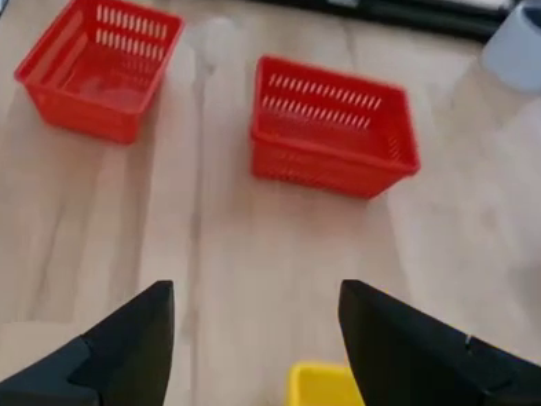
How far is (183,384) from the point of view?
299 mm

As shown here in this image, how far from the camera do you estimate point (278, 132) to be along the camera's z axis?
467 millimetres

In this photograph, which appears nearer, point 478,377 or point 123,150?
point 478,377

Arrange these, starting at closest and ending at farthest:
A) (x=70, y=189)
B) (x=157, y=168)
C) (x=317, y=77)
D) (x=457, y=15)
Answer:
1. (x=70, y=189)
2. (x=157, y=168)
3. (x=317, y=77)
4. (x=457, y=15)

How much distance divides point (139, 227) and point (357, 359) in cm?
29.4

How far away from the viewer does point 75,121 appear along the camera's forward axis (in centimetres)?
38.7

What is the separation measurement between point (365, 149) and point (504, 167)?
0.170 m

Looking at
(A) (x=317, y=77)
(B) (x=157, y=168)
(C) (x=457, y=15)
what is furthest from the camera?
(C) (x=457, y=15)

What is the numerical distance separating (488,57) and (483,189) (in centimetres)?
24.1

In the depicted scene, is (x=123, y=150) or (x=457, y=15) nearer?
(x=123, y=150)

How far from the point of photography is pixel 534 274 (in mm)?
452

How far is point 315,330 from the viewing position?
353 mm

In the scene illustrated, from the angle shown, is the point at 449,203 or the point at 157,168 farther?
the point at 449,203

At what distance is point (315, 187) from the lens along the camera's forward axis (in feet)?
1.429

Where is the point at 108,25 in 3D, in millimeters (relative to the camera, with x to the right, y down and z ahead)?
(-171, -186, 457)

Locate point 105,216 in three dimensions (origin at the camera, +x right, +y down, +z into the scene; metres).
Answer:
(-0.138, 0.011, 0.358)

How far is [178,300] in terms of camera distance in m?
0.334

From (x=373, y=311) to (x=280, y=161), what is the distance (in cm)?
32.1

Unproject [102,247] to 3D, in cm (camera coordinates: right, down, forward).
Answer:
(-13.4, 3.5, 34.1)

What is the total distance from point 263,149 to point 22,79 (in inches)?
8.29

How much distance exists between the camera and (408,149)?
42.4cm

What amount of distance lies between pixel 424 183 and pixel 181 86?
0.900 ft

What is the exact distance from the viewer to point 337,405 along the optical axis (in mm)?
306
